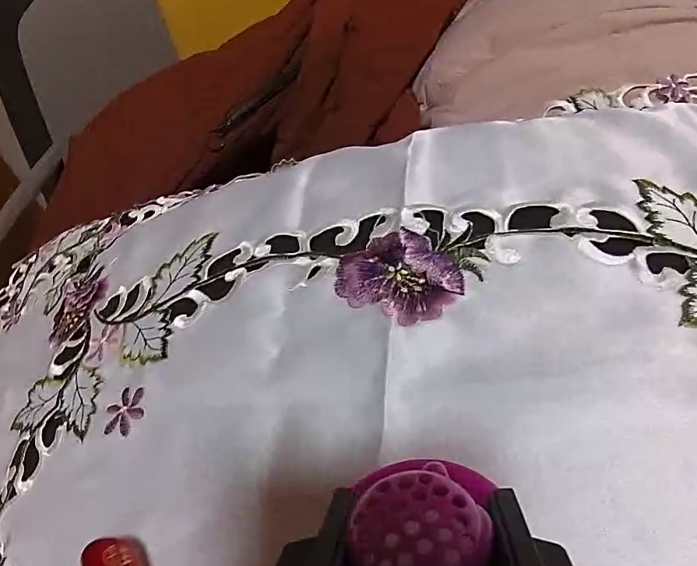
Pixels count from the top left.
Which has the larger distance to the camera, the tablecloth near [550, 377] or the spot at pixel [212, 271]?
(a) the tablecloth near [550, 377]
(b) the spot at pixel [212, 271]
b

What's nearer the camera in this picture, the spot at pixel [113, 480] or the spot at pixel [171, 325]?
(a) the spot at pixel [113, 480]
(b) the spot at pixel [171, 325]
a

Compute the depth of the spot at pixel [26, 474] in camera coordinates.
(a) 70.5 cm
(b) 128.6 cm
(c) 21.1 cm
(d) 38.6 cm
c

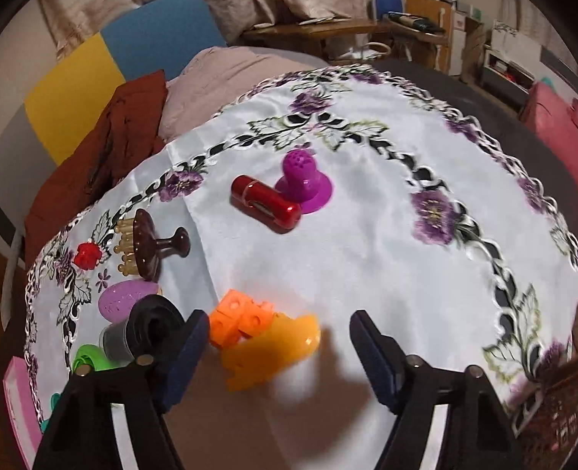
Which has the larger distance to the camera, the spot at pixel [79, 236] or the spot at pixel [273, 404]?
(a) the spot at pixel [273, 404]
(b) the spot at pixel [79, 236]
b

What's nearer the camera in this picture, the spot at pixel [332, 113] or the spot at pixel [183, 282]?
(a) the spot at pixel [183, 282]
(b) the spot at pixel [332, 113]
a

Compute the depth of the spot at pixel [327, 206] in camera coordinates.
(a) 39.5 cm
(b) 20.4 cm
b

